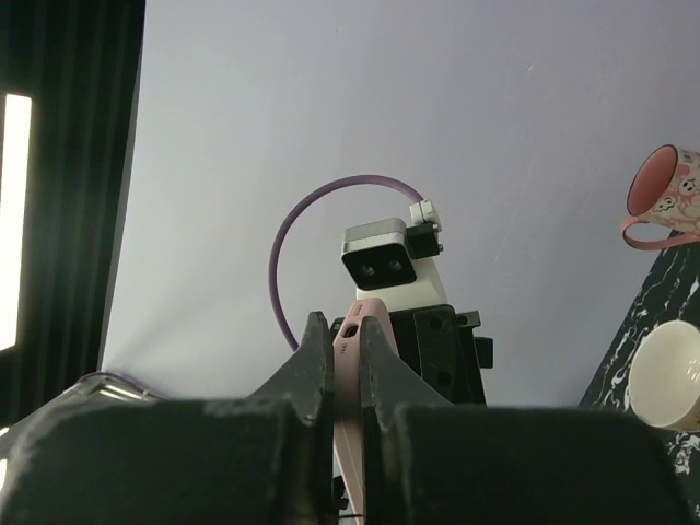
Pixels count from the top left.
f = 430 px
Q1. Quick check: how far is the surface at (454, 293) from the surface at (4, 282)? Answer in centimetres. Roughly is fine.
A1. Estimated: 215 centimetres.

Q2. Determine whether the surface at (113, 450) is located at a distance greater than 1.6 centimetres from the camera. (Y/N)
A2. Y.

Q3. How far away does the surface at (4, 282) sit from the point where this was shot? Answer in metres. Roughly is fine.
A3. Maybe 1.96 metres.

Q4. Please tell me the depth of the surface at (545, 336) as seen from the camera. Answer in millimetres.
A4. The camera is 757 millimetres from the surface at (545, 336).

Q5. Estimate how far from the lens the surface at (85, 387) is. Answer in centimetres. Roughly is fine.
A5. 90 centimetres, roughly.

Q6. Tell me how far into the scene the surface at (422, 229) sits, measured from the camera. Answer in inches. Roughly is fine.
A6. 11 inches or so.

